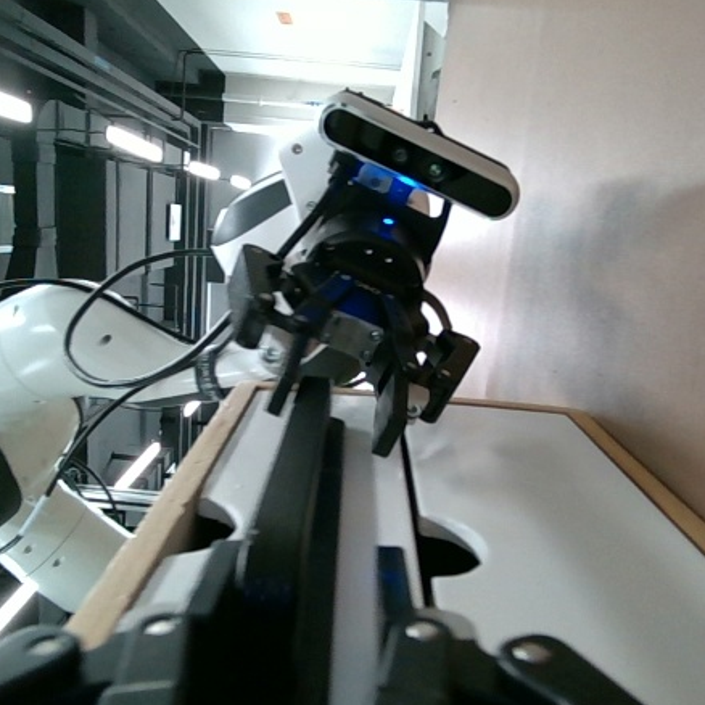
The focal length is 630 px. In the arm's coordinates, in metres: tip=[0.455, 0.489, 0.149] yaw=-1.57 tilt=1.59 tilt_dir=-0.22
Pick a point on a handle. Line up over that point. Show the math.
Handle: at (300, 482)
Where the gripper would land: (324, 583)
Gap right in the image: about 0.023 m, after correcting for the viewing angle (in raw pixels, the point is left of the landing spot)
Gap up in the image: about 0.025 m
Image right, in the arm's axes = (cos(yaw), sin(yaw)) = (cos(-1.57), sin(-1.57)) = (0.001, -1.000)
Image up, in the arm's axes = (-sin(yaw), cos(yaw)) = (1.000, 0.001)
Move = gap right * image right + gap up * image up = 0.023 * (0.001, -1.000) + 0.025 * (1.000, 0.001) = (0.025, -0.023) m
Goal = tip + move = (0.455, 0.489) + (0.025, -0.023) = (0.480, 0.466) m
Length of the move = sqrt(0.025^2 + (-0.023)^2) = 0.034 m
Lined up before moving (within 0.02 m)? 0.034 >= 0.02, so no
